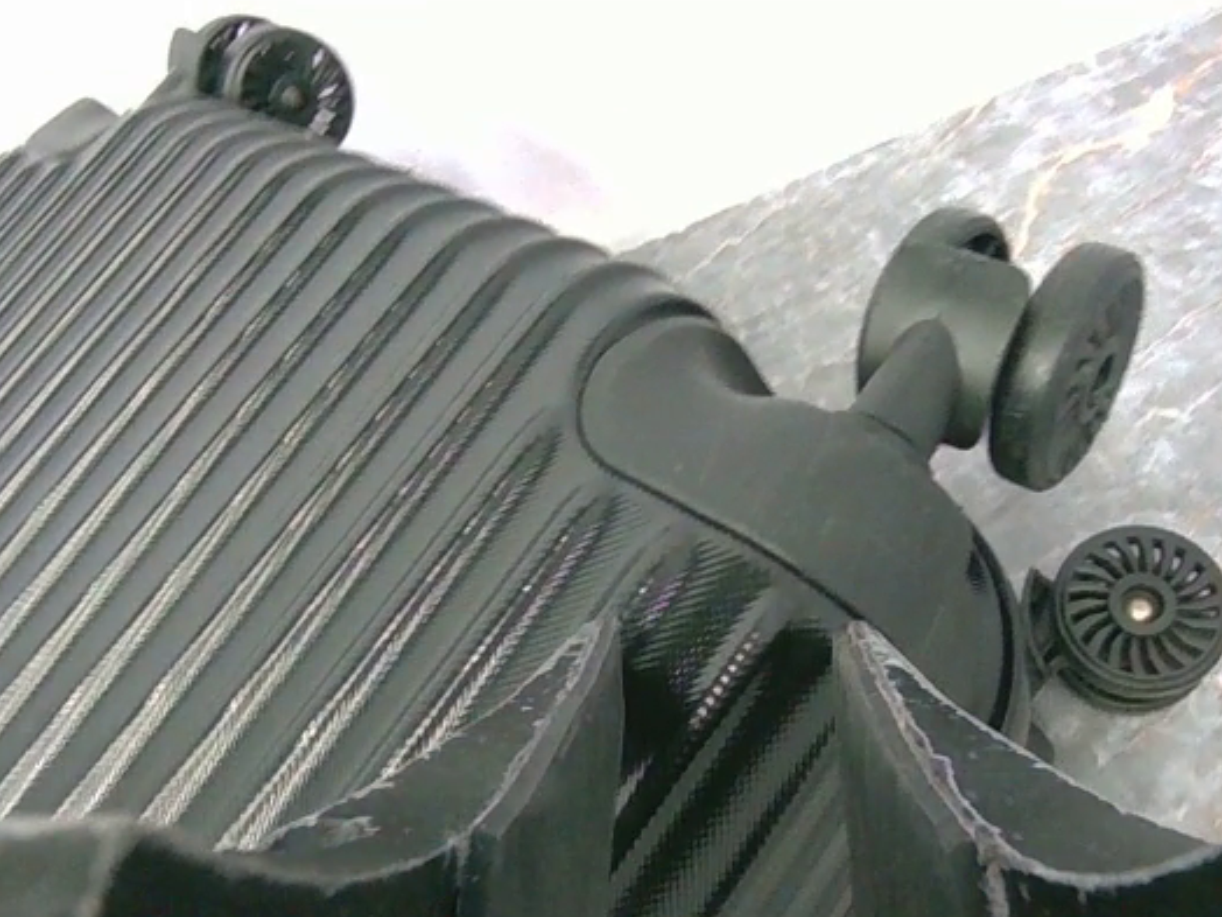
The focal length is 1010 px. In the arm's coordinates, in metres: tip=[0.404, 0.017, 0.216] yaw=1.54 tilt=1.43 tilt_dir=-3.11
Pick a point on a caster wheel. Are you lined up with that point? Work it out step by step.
Caster wheel: at (288, 80)
Going straight down, the gripper lands at: (991, 890)
Error right in the picture: about -0.191 m
Error up in the picture: about 0.266 m
Picture right, in the arm's axes = (cos(yaw), sin(yaw)) = (cos(1.54), sin(1.54)) = (0.031, 1.000)
Picture up, in the arm's axes = (-sin(yaw), cos(yaw)) = (-1.000, 0.031)
Move = error right * picture right + error up * picture up = -0.191 * (0.031, 1.000) + 0.266 * (-1.000, 0.031) = (-0.272, -0.183) m
Target = tip + move = (0.404, 0.017) + (-0.272, -0.183) = (0.132, -0.166) m
Distance to move = sqrt((-0.272)^2 + (-0.183)^2) = 0.328 m
Lined up (within 0.02 m)? 0.328 >= 0.02, so no
